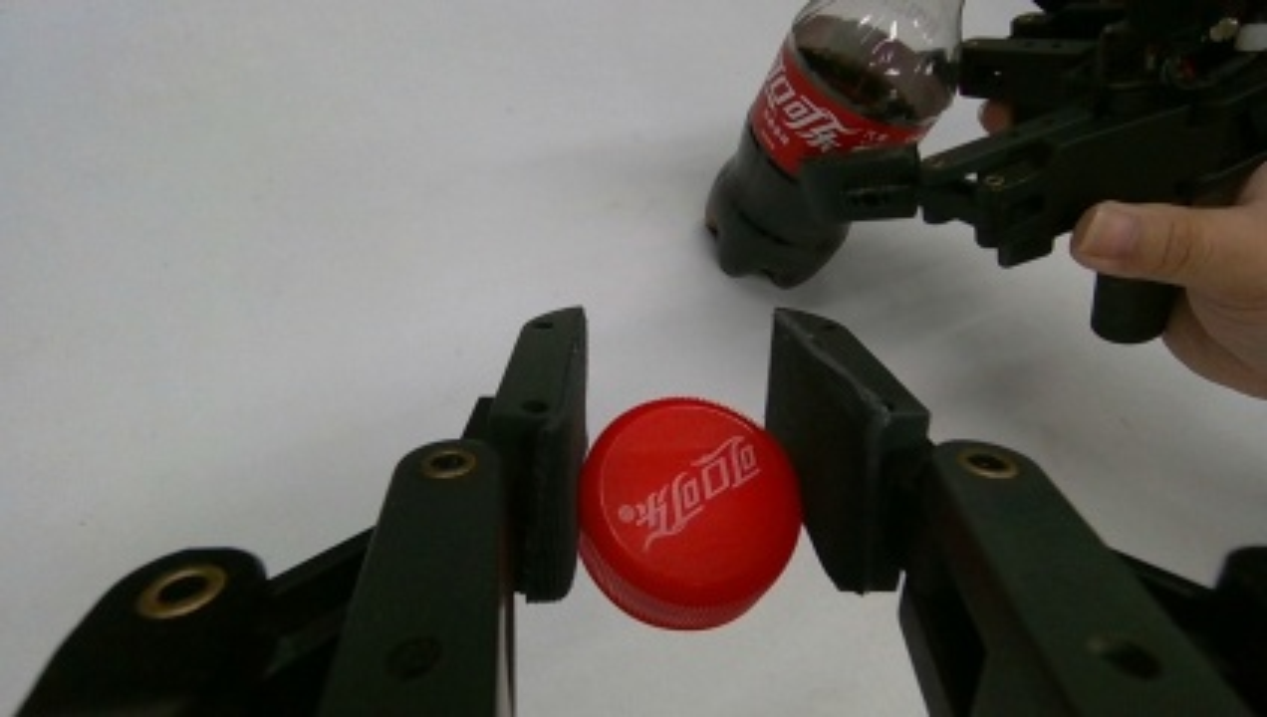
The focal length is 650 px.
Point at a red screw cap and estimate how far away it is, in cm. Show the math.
Pixel: (688, 506)
Edge pixels: (691, 398), (691, 628)
Span in the image = 628 - 398 = 230 px
Actual span ≈ 3.2 cm
Depth = focal length · actual span / span in the image = 650 · 3.2 / 230 = 9.0 cm
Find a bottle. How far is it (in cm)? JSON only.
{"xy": [814, 141], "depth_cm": 22.8}
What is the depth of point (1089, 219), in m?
0.19
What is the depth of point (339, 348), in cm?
22.9
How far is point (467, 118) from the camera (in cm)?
30.3
